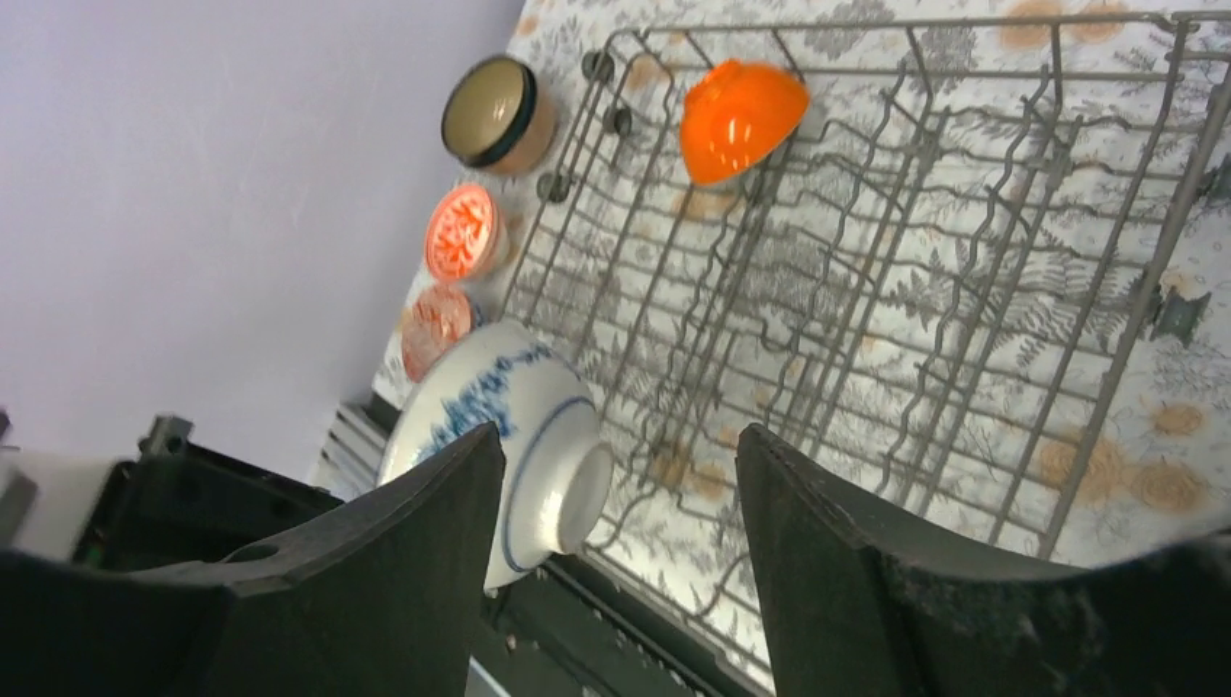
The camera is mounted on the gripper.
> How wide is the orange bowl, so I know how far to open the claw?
0.104 m
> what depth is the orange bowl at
0.483 m
